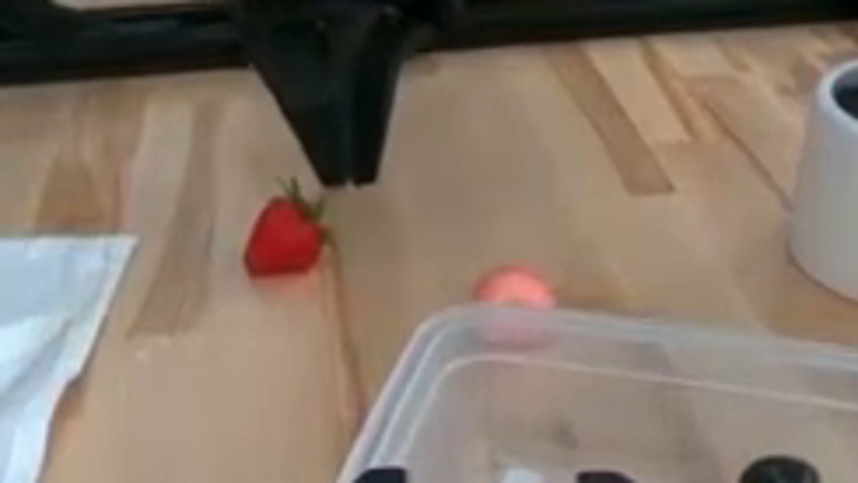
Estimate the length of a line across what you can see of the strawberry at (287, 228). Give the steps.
Actual span ≈ 3.9 cm
Edge pixels: (287, 187), (287, 274)
Span in pixels = 274 - 187 = 87 px
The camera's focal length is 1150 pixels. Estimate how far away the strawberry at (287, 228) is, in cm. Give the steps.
Depth = focal length · actual span / span in pixels = 1150 · 3.9 / 87 = 51.6 cm
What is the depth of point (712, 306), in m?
0.468
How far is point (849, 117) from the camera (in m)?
0.440
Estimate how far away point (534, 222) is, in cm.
52.9
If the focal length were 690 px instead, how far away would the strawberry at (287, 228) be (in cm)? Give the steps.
Depth = focal length · actual span / span in pixels = 690 · 3.9 / 87 = 30.9 cm
